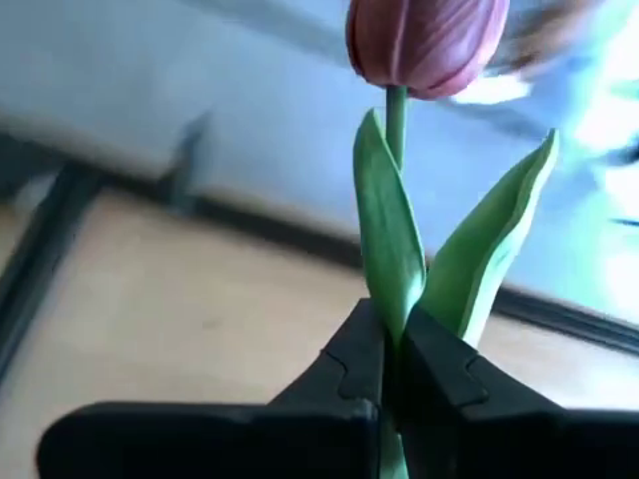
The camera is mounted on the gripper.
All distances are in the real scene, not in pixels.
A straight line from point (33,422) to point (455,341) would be 247 mm long.
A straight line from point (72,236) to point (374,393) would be 260 mm long.
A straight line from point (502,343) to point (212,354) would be 226 mm long.
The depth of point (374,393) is 62 mm.
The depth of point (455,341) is 77 mm.
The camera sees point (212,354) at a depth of 271 mm.
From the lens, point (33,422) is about 230 mm away.
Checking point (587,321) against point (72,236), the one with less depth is point (72,236).
